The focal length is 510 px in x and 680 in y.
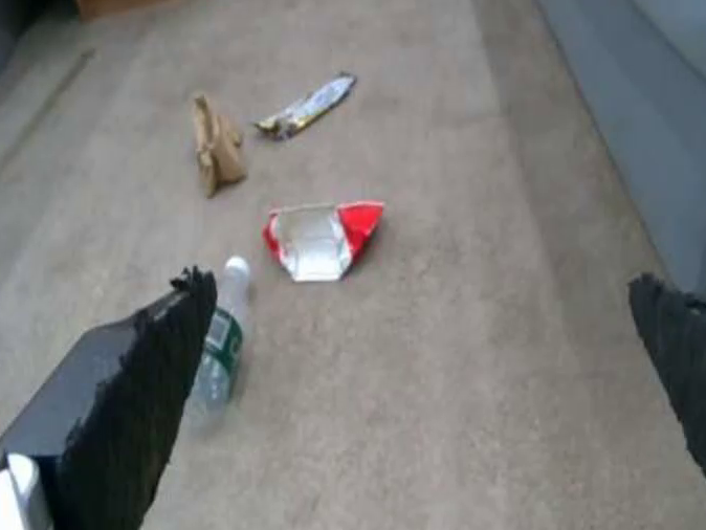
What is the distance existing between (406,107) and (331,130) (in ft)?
0.433

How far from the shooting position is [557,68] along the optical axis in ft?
2.790

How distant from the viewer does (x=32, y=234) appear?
87.5 centimetres

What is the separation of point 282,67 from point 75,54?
25.62 inches

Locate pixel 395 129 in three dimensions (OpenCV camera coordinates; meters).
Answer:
(0.071, -0.166, 0.843)

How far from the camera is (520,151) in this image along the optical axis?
73.6 centimetres

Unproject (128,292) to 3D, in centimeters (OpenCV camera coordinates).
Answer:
(-31.1, 3.0, 72.7)

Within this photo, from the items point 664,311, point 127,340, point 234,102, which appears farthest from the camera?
point 234,102

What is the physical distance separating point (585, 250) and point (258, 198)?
47.4 cm

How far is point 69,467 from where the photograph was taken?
0.209 feet

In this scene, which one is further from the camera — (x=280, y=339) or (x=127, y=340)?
(x=280, y=339)

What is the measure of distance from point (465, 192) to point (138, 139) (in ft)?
2.143

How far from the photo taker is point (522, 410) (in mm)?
485

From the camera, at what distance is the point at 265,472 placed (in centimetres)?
50.3

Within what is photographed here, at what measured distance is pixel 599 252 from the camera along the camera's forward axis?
1.914 feet

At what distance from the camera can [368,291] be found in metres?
0.626

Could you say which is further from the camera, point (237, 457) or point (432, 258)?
point (432, 258)

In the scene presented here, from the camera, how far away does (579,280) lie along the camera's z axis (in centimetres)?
56.6

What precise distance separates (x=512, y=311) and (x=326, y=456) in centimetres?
23.6

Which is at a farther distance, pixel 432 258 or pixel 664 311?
pixel 432 258

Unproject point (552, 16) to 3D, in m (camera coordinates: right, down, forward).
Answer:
(0.361, -0.337, 0.913)

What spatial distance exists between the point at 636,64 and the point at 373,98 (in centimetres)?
45.7

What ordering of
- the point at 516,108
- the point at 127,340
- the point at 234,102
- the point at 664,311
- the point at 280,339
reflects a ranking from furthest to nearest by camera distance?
1. the point at 234,102
2. the point at 516,108
3. the point at 280,339
4. the point at 664,311
5. the point at 127,340
